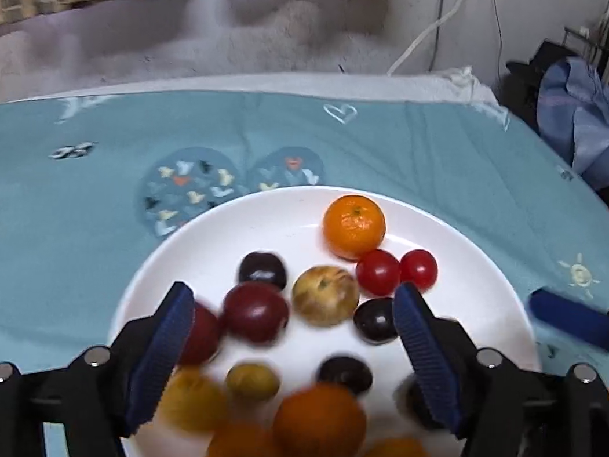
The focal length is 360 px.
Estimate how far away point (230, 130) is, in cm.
37.1
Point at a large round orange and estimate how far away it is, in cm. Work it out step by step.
Position in the image: (354, 221)
Edge pixels: (326, 242), (380, 209)
Apparent size = sqrt((380 - 326)^2 + (242 - 209)^2) = 63 px
True size: about 4.4 cm
Distance from the camera = focal length * true size / apparent size = 360 * 4.4 / 63 = 25.1 cm
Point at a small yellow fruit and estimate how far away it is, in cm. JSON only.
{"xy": [193, 402], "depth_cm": 13.9}
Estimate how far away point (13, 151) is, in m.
0.328
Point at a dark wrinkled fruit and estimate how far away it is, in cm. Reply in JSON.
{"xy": [345, 371], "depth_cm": 16.8}
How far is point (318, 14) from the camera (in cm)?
88.4
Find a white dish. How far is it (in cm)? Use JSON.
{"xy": [274, 224], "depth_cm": 25.8}
